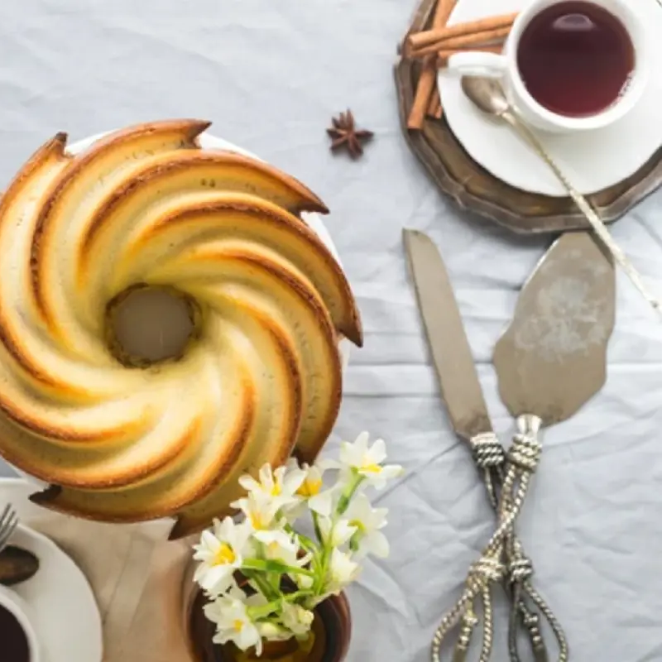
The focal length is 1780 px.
Operator: How far should the jaws open to grab the cinnamon stick @ column 458, row 31? No need to be exact.
Robot: 9 mm
Operator: The white flower @ column 220, row 555 — real length? No need to be exact.
Robot: 40 mm
Operator: Is the cinnamon stick @ column 458, row 31 farther from the camera than the white flower @ column 220, row 555, or is it the other way around?
Robot: the cinnamon stick
Operator: How long is the cinnamon stick @ column 458, row 31 in actual size? No need to be exact.
Robot: 72 mm
Operator: Distance from the cinnamon stick @ column 458, row 31 to the bundt cake @ column 160, row 403? No need to be exact.
Robot: 327 mm
